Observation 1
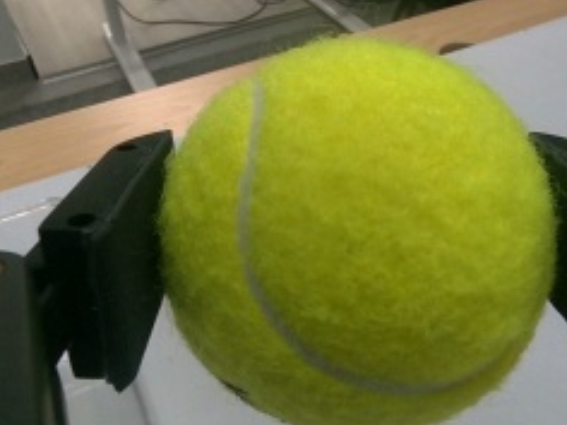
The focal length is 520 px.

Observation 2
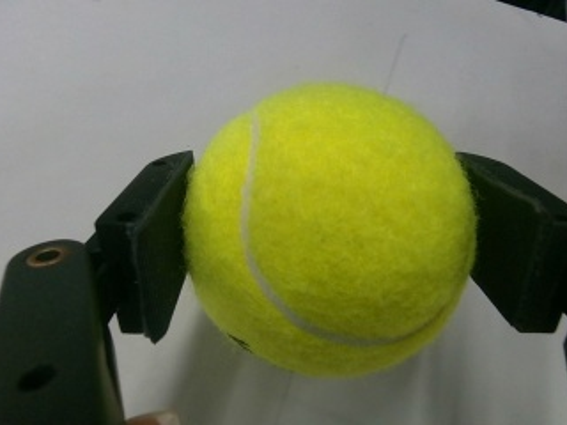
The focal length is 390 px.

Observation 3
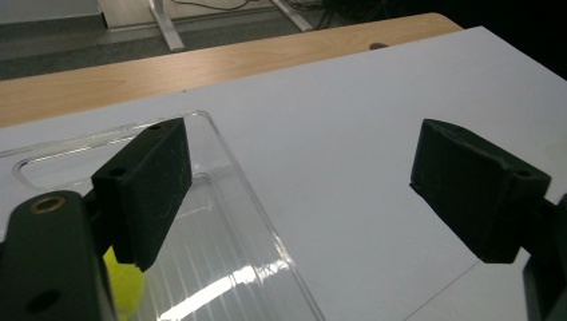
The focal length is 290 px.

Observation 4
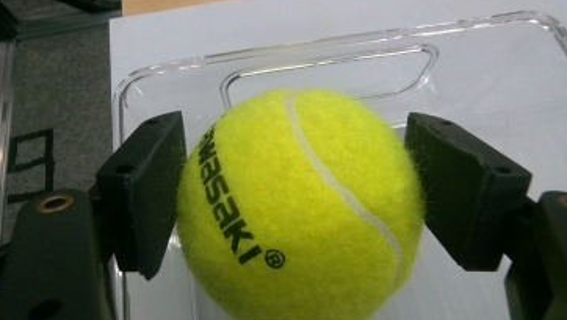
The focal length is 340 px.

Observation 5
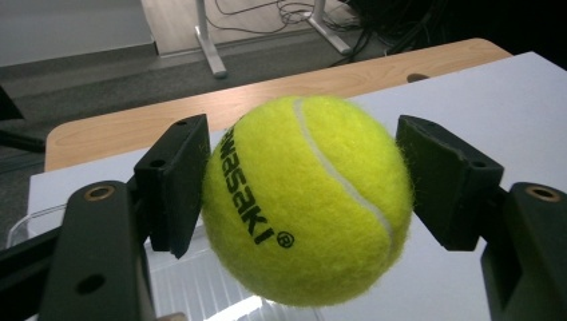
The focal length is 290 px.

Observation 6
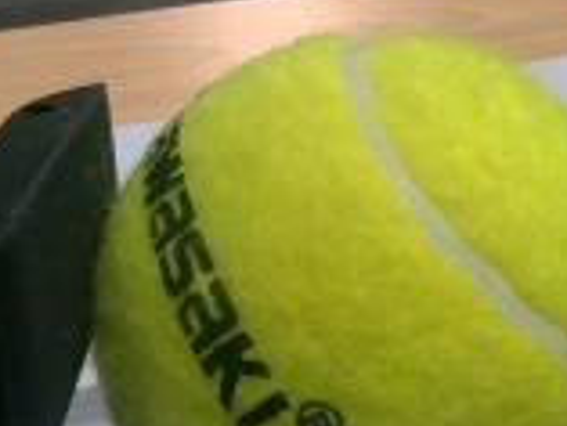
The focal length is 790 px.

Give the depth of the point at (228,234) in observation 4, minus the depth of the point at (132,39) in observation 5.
-141.7 centimetres

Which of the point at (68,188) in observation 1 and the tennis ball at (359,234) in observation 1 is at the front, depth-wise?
The tennis ball at (359,234) in observation 1

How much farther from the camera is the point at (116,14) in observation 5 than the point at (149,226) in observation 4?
130.1 centimetres

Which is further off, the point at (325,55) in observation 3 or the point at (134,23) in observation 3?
The point at (134,23) in observation 3

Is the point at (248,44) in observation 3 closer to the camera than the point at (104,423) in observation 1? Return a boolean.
False

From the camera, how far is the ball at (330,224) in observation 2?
About 6.1 centimetres

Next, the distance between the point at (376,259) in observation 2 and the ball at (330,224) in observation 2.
About 0.9 centimetres

